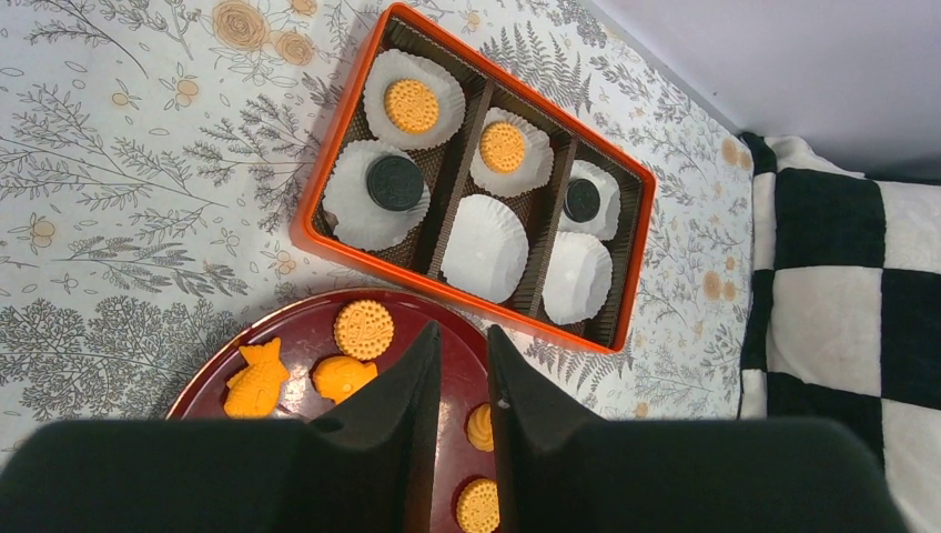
> If the gripper must move away from the orange cookie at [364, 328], should it shift right or left in this view?
right
> For a loop over y counting up from 0 in top-left-origin pixel coordinates, which is reached first, the paper cup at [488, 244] or the orange cookie?
the paper cup
> If the gripper must move away from the orange cookie, should it shift left or right in this view?
right
